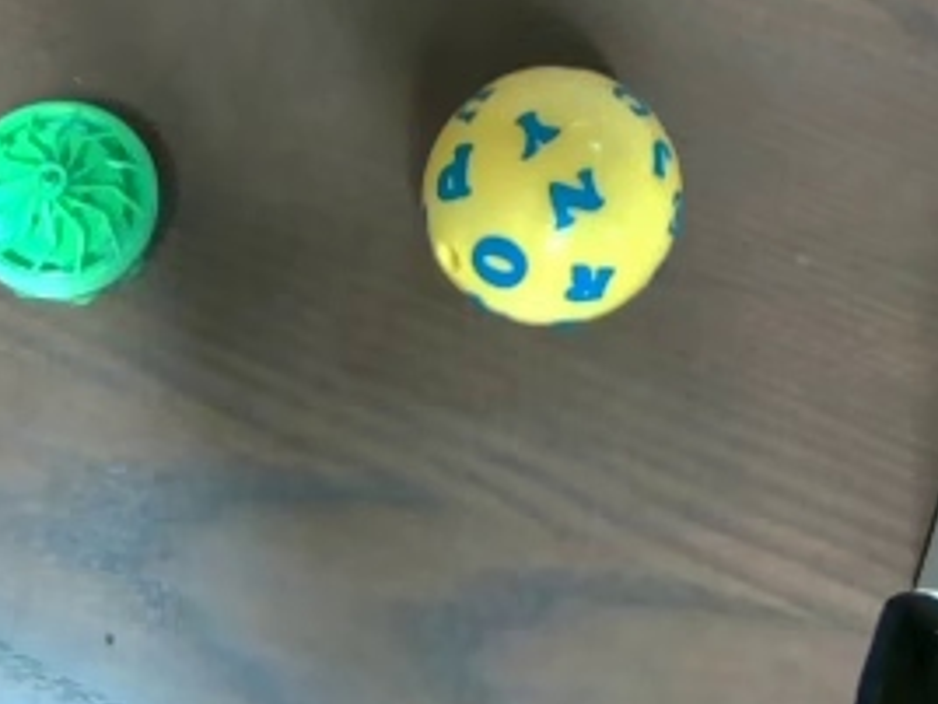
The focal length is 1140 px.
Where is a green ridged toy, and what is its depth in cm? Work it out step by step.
Pixel: (57, 194)
Opposite edges: (57, 103), (57, 299)
Size in the image = 299 − 103 = 196 px
Real size ≈ 5.1 cm
Distance = focal length × real size / size in the image = 1140 × 5.1 / 196 = 29.7 cm
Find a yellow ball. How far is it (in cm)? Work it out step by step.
Pixel: (554, 166)
Opposite edges: (425, 196), (680, 196)
Size in the image = 680 − 425 = 255 px
Real size ≈ 6.1 cm
Distance = focal length × real size / size in the image = 1140 × 6.1 / 255 = 27.3 cm
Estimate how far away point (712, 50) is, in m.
0.34
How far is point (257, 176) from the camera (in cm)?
32.4
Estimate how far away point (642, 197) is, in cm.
26.7
